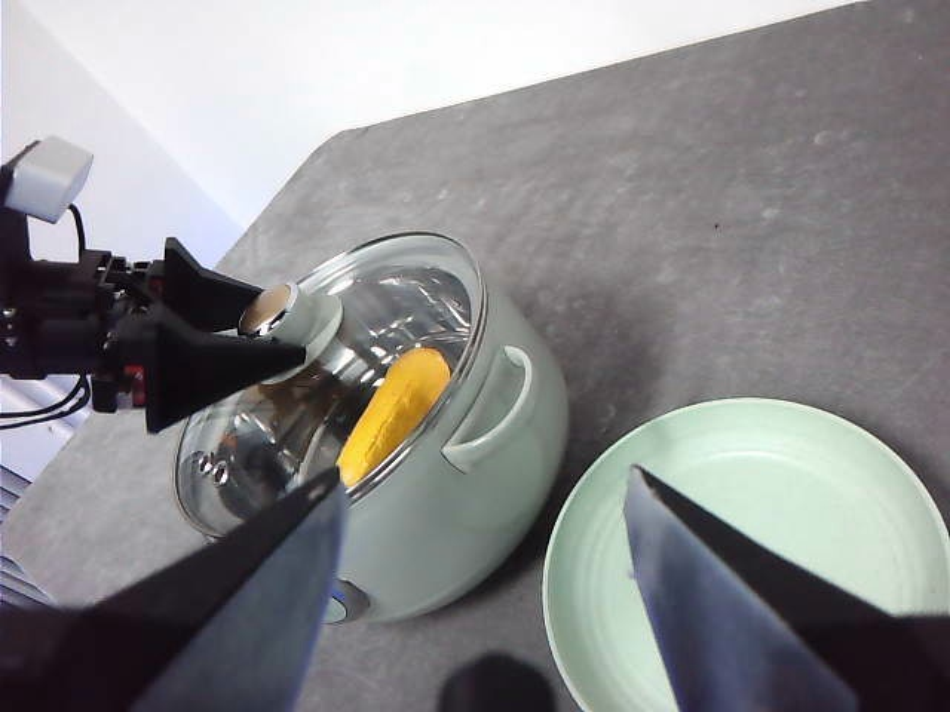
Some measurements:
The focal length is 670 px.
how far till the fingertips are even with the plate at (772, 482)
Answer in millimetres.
approx. 201 millimetres

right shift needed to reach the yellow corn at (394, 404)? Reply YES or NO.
NO

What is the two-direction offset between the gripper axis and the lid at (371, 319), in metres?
left: 0.087 metres, down: 0.088 metres

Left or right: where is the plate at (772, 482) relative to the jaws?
right

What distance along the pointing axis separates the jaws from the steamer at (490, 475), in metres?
approx. 0.207 metres

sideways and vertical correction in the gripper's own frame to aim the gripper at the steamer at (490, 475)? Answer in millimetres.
right: 3 millimetres, down: 125 millimetres

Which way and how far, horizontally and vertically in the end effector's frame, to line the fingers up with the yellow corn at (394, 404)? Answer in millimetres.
left: 62 millimetres, down: 122 millimetres

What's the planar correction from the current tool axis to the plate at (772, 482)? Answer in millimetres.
right: 157 millimetres, down: 126 millimetres

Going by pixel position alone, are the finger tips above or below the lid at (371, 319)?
below

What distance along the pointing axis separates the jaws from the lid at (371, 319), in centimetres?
approx. 37.1 centimetres

